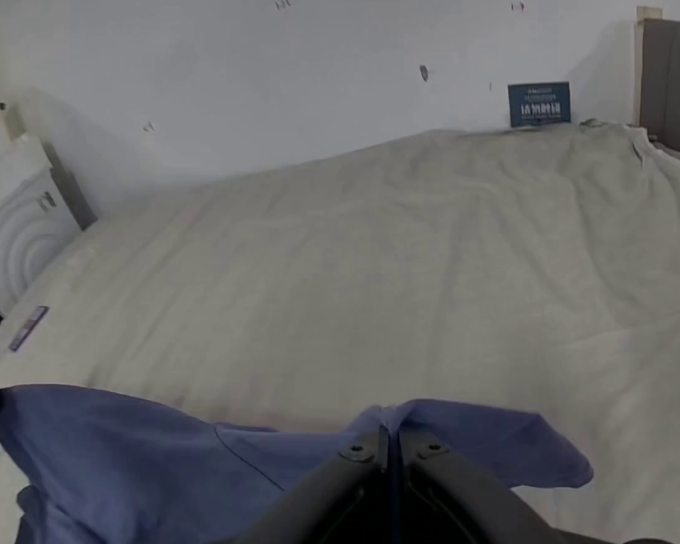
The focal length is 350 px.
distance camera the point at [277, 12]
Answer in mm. 814
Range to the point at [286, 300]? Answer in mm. 500
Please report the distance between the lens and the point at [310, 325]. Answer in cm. 44.6
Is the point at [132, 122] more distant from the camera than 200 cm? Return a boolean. False
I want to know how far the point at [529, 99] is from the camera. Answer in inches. 31.4
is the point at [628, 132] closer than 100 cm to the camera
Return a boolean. True
